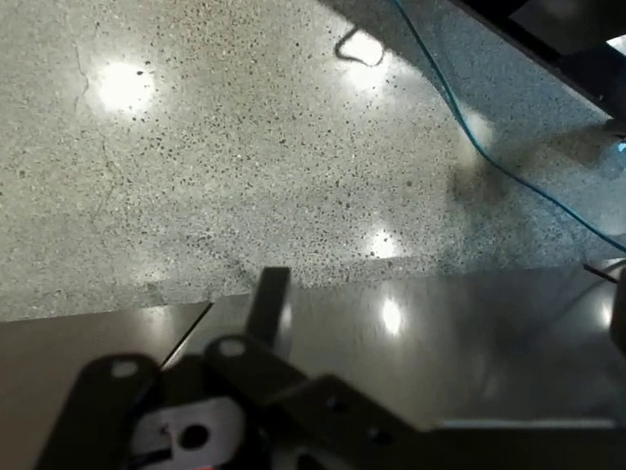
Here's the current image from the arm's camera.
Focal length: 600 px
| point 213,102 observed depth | 105 centimeters. |
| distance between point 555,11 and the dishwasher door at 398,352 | 49 centimeters. |
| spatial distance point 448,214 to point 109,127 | 61 centimeters. |
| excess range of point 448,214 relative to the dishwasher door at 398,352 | 40 centimeters. |
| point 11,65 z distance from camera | 106 centimeters. |
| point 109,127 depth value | 106 centimeters. |
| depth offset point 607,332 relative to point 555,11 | -14 centimeters. |
